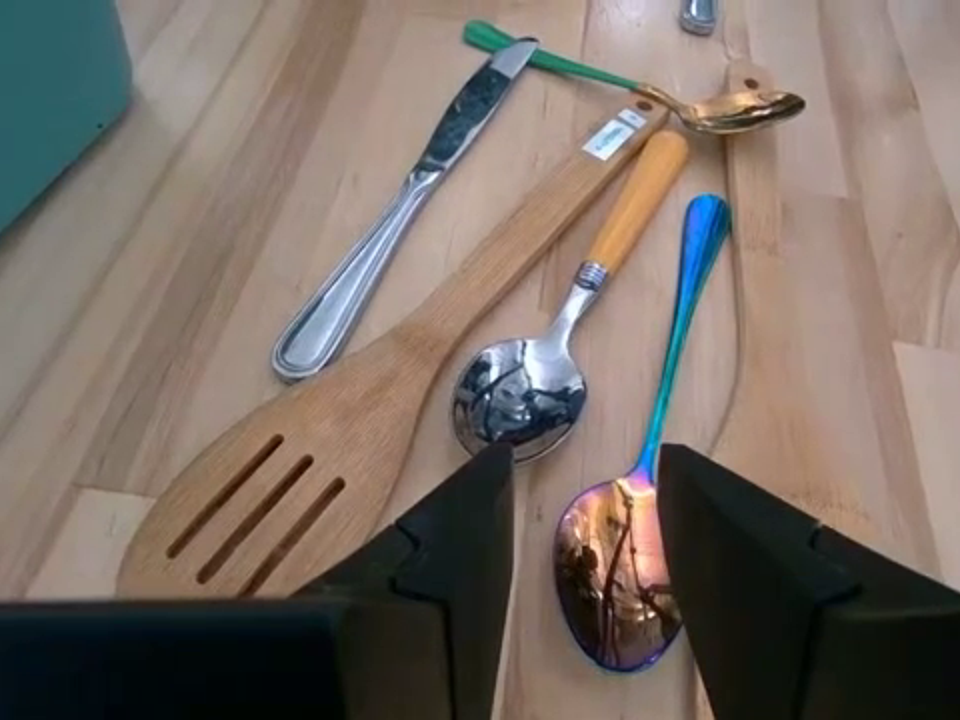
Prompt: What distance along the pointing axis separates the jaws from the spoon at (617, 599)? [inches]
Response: Roughly 1.8 inches

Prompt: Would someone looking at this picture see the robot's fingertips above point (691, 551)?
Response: Yes

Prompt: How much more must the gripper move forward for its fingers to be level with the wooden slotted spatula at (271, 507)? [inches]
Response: Roughly 2.5 inches

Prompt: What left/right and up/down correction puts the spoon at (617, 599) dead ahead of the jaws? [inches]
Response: 0.5 inches right / 2.5 inches down

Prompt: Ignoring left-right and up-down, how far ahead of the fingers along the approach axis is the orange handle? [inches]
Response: Roughly 8.0 inches

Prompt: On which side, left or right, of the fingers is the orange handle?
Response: Right

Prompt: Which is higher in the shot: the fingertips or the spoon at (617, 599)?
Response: The fingertips

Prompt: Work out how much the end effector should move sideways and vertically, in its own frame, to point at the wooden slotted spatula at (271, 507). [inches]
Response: 3.4 inches left / 1.8 inches down

